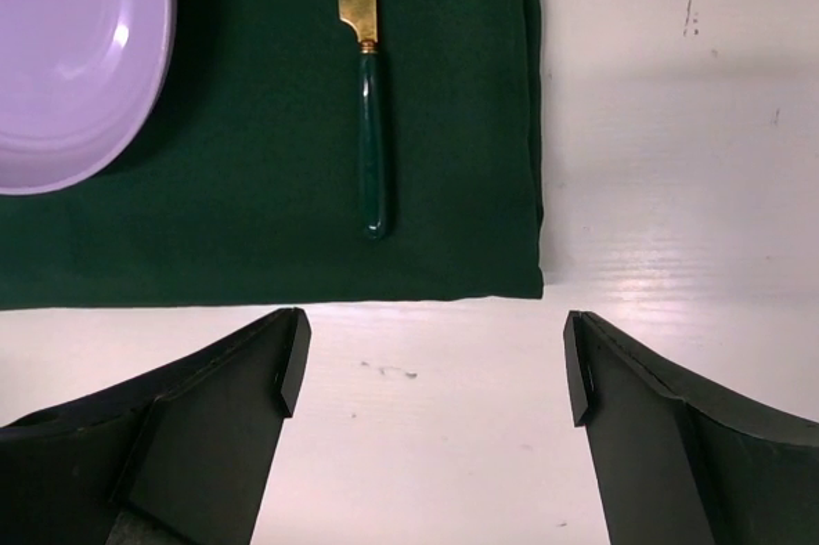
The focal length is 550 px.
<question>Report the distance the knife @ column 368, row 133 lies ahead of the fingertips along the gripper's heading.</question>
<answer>4.2 inches</answer>
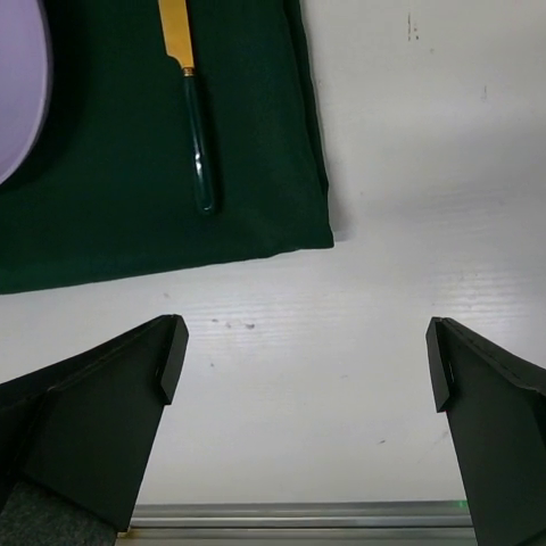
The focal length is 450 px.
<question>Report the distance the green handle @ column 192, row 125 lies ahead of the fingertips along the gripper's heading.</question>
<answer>6.0 inches</answer>
